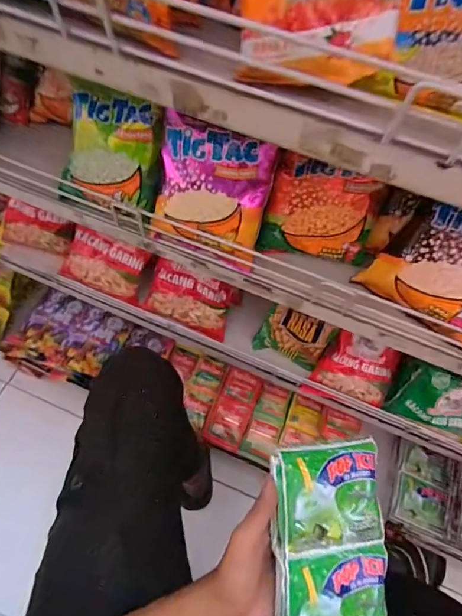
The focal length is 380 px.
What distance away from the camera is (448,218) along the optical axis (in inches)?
14.10

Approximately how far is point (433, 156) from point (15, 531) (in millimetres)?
1295

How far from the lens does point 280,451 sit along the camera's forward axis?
1.102 feet

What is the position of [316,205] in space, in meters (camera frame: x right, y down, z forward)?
(0.085, -0.102, 0.384)

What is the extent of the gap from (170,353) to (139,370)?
36.7cm

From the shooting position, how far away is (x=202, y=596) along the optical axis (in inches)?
12.78

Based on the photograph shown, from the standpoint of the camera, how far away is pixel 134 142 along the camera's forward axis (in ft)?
1.25

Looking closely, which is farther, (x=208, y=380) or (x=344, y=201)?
(x=208, y=380)

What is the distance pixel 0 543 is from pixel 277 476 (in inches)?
42.35

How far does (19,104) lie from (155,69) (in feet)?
1.09

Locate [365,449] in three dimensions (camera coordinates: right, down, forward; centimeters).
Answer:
(12.3, 12.9, 35.5)

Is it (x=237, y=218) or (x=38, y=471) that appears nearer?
(x=237, y=218)

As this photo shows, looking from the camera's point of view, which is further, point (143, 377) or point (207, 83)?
point (143, 377)

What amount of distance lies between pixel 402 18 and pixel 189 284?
43.8cm

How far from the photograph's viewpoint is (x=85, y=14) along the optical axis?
0.822 feet

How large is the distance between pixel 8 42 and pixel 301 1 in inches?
8.52

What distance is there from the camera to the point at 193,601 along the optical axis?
324 millimetres

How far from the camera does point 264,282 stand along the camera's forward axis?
0.43 metres

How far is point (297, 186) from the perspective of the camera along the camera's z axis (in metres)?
0.38

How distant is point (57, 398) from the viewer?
43.01 inches

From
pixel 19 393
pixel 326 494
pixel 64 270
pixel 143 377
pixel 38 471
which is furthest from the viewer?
pixel 38 471

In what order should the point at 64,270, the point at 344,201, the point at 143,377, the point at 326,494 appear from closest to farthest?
the point at 326,494 < the point at 344,201 < the point at 143,377 < the point at 64,270

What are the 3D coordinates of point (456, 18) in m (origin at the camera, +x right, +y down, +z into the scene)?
(0.125, -0.161, 0.218)
